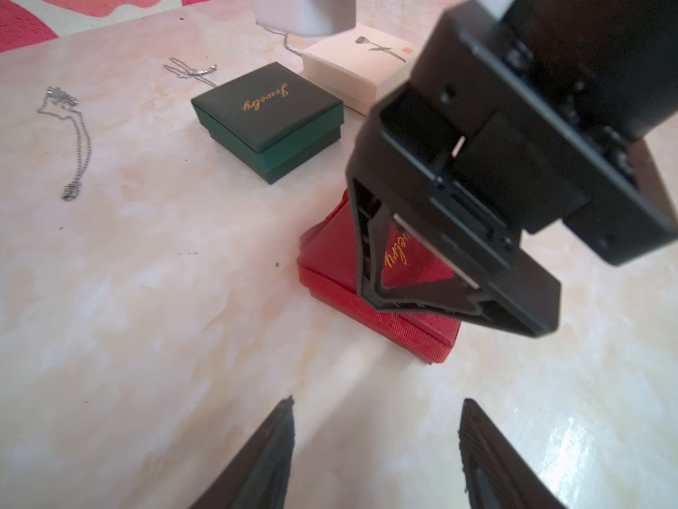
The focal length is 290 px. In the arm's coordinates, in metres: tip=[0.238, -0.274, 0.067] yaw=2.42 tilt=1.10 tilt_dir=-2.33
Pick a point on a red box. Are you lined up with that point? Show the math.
Red box: at (395, 337)
Going straight down, the gripper lands at: (372, 428)
Offset right in the image ≈ 0.010 m
Offset up in the image ≈ 0.034 m
Image right, in the arm's axes = (cos(yaw), sin(yaw)) = (cos(2.42), sin(2.42)) = (-0.751, 0.661)
Image up, in the arm's axes = (-sin(yaw), cos(yaw)) = (-0.661, -0.751)
Move = offset right × image right + offset up × image up = 0.010 × (-0.751, 0.661) + 0.034 × (-0.661, -0.751) = (-0.030, -0.019) m
Target = tip + move = (0.238, -0.274) + (-0.030, -0.019) = (0.208, -0.293) m
Distance to move = √((-0.030)² + (-0.019)²) = 0.036 m
Lined up (within 0.02 m)? 0.036 ≥ 0.02, so no
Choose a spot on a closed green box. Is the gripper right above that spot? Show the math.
Closed green box: at (268, 119)
Going straight down, the gripper lands at: (372, 428)
Offset right in the image ≈ -0.080 m
Offset up in the image ≈ 0.180 m
Image right, in the arm's axes = (cos(yaw), sin(yaw)) = (cos(2.42), sin(2.42)) = (-0.751, 0.661)
Image up, in the arm's axes = (-sin(yaw), cos(yaw)) = (-0.661, -0.751)
Move = offset right × image right + offset up × image up = -0.080 × (-0.751, 0.661) + 0.180 × (-0.661, -0.751) = (-0.059, -0.188) m
Target = tip + move = (0.238, -0.274) + (-0.059, -0.188) = (0.179, -0.462) m
Distance to move = √((-0.059)² + (-0.188)²) = 0.197 m
Lined up (within 0.02 m)? 0.197 ≥ 0.02, so no
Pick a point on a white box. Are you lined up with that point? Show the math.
White box: at (357, 61)
Going straight down, the gripper lands at: (372, 428)
Offset right in the image ≈ -0.018 m
Offset up in the image ≈ 0.273 m
Image right, in the arm's axes = (cos(yaw), sin(yaw)) = (cos(2.42), sin(2.42)) = (-0.751, 0.661)
Image up, in the arm's axes = (-sin(yaw), cos(yaw)) = (-0.661, -0.751)
Move = offset right × image right + offset up × image up = -0.018 × (-0.751, 0.661) + 0.273 × (-0.661, -0.751) = (-0.167, -0.217) m
Target = tip + move = (0.238, -0.274) + (-0.167, -0.217) = (0.071, -0.491) m
Distance to move = √((-0.167)² + (-0.217)²) = 0.274 m
Lined up (within 0.02 m)? 0.274 ≥ 0.02, so no
